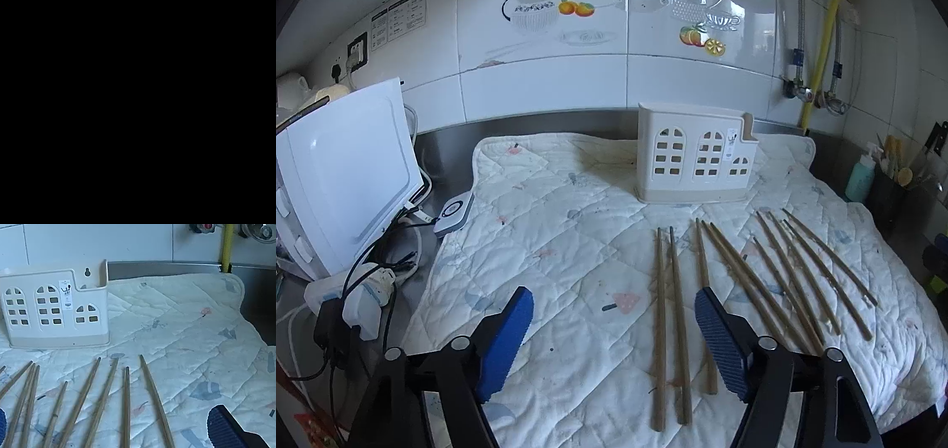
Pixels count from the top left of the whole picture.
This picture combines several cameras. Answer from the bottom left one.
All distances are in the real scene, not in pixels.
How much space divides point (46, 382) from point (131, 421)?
14.4 centimetres

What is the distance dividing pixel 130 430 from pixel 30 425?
0.12 m

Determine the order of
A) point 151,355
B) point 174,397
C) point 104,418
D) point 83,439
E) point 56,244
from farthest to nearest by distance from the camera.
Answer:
point 56,244 → point 151,355 → point 174,397 → point 104,418 → point 83,439

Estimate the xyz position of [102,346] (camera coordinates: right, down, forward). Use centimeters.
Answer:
(-6.2, 1.8, 43.8)

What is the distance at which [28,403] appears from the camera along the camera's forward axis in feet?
0.99

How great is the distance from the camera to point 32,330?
0.41 m

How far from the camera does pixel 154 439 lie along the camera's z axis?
259 millimetres

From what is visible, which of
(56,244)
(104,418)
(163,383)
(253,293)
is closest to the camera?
(104,418)

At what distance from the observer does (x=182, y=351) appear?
0.42m

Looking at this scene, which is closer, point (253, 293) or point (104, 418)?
point (104, 418)

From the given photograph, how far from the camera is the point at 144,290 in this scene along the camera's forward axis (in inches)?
20.95

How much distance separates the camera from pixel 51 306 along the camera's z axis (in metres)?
0.39

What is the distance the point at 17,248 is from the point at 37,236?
2.33 inches

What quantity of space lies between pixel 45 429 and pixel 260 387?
0.966 ft

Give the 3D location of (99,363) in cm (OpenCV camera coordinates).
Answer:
(-6.1, 4.3, 38.6)

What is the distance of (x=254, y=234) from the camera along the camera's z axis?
469 mm

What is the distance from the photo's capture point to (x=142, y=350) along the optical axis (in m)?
0.42

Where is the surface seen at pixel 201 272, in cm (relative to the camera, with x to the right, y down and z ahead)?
(14.4, -14.0, 53.0)

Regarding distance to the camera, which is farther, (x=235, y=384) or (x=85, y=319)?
(x=85, y=319)

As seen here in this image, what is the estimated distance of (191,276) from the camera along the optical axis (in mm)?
524

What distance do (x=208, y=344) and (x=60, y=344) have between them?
0.26 meters

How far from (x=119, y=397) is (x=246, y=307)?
1.340 ft

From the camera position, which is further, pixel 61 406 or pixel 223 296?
pixel 223 296
